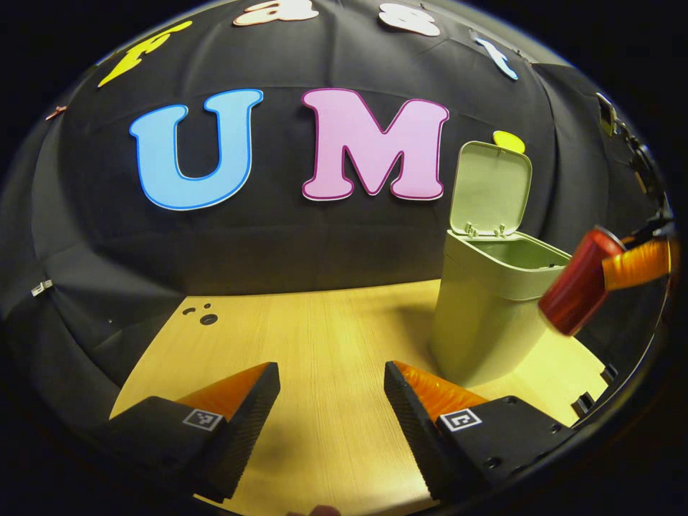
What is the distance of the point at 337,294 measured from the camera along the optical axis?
658mm

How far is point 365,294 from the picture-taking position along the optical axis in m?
0.661

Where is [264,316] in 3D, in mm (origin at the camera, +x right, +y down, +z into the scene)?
(-204, 170, 544)

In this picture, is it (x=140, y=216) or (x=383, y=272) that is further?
(x=383, y=272)

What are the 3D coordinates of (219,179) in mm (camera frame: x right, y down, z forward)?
(-253, -187, 397)

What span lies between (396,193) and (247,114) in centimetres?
38.5

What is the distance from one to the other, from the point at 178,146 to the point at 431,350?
732mm

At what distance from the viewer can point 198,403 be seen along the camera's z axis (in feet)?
0.235

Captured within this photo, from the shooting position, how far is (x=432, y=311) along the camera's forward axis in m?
0.572

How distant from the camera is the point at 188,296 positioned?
1.963 ft

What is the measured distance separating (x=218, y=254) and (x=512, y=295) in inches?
23.47

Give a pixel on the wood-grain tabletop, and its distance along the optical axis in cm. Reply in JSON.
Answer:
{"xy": [313, 337], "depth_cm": 47.8}

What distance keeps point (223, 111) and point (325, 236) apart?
40.4 cm

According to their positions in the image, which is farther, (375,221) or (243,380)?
(375,221)

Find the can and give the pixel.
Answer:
(579,282)

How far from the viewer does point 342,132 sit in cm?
41.2

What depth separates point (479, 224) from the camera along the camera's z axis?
37.7 cm

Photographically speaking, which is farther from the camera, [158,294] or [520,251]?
[158,294]

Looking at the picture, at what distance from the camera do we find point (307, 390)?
0.336 m
